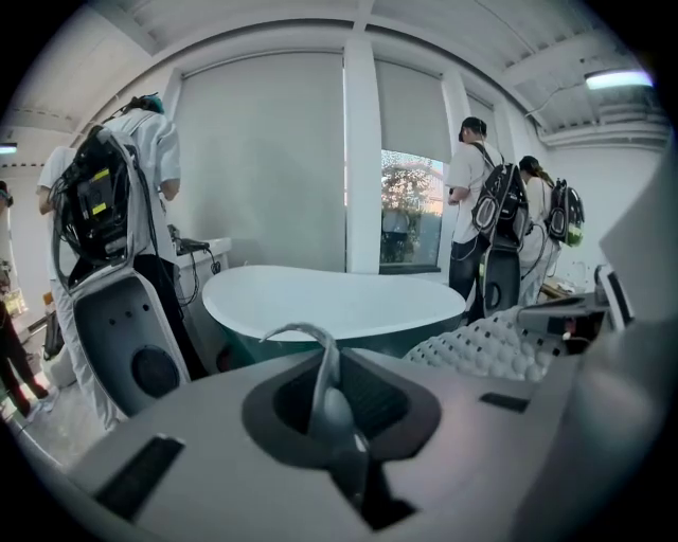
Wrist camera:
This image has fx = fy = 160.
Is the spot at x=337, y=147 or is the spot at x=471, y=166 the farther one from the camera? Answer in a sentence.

In this photo, of the spot at x=337, y=147 and the spot at x=471, y=166, the more distant one is the spot at x=337, y=147.

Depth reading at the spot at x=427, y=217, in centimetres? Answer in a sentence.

The spot at x=427, y=217 appears at a camera distance of 135.1cm.

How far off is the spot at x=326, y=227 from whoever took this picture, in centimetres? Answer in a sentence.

From the lens, the spot at x=326, y=227 is about 111.0cm away.

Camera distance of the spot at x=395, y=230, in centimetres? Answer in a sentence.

From the lens, the spot at x=395, y=230 is about 134.9cm away.

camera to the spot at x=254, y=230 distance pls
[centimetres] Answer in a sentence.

Seen from the camera, the spot at x=254, y=230 lies at a depth of 103.8cm.

